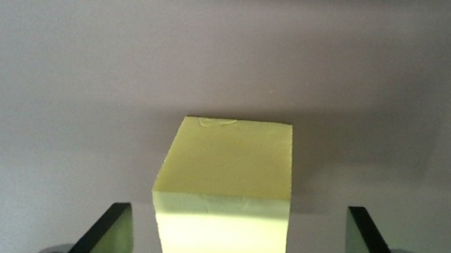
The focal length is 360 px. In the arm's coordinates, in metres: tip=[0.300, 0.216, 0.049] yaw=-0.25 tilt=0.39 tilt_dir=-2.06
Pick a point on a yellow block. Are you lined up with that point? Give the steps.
Yellow block: at (227, 187)
Spot straight below the gripper: (239, 224)
Gap right in the picture ≈ -0.005 m
Gap up in the picture ≈ 0.017 m
Picture right, in the arm's axes = (cos(yaw), sin(yaw)) = (cos(-0.25), sin(-0.25)) = (0.969, -0.247)
Picture up, in the arm's axes = (-sin(yaw), cos(yaw)) = (0.247, 0.969)
Move = gap right × picture right + gap up × picture up = -0.005 × (0.969, -0.247) + 0.017 × (0.247, 0.969) = (-0.001, 0.018) m
Target = tip + move = (0.300, 0.216) + (-0.001, 0.018) = (0.299, 0.234) m
Length of the move = √((-0.001)² + 0.018²) = 0.018 m
Lined up (within 0.02 m)? 0.018 < 0.02, so yes
